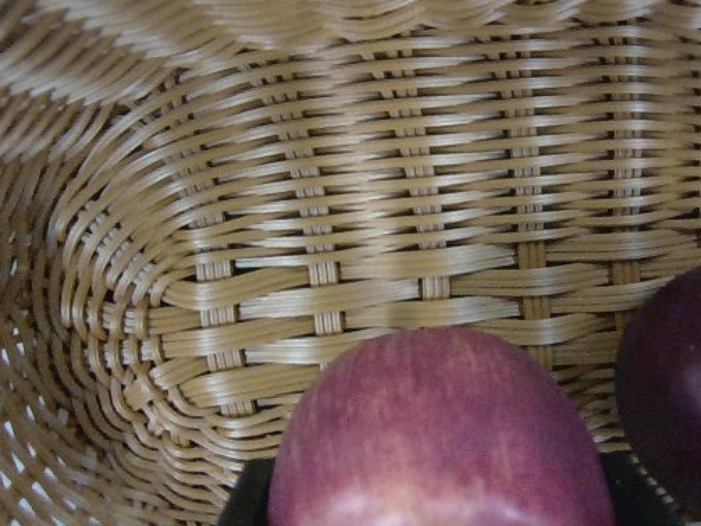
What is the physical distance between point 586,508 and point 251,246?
11.9 cm

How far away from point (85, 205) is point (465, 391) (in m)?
0.13

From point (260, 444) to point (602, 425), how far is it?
0.380 feet

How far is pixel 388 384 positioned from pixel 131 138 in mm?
107

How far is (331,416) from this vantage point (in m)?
0.14

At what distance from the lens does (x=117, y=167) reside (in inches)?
7.65

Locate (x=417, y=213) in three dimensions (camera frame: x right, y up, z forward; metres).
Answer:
(0.021, 0.015, 0.196)

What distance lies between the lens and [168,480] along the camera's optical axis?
0.22 meters

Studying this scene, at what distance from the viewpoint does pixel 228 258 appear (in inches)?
7.79

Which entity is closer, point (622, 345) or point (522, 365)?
point (522, 365)

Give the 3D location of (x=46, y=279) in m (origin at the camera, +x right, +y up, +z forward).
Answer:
(-0.093, -0.005, 0.203)

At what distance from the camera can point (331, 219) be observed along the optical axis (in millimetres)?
195

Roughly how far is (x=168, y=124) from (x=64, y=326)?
7.1 centimetres

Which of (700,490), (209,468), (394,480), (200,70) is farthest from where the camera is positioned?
(209,468)

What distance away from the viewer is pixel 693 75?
0.19 meters

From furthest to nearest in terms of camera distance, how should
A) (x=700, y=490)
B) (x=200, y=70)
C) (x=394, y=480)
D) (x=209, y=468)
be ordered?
1. (x=209, y=468)
2. (x=200, y=70)
3. (x=700, y=490)
4. (x=394, y=480)

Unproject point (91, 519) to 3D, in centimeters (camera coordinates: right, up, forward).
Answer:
(-8.3, -8.2, 21.4)

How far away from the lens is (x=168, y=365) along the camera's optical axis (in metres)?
0.21

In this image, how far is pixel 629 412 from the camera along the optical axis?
0.577ft

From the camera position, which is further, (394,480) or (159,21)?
(159,21)

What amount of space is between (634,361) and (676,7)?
102 mm

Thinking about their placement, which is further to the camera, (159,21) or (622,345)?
(622,345)

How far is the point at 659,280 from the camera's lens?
8.06 inches
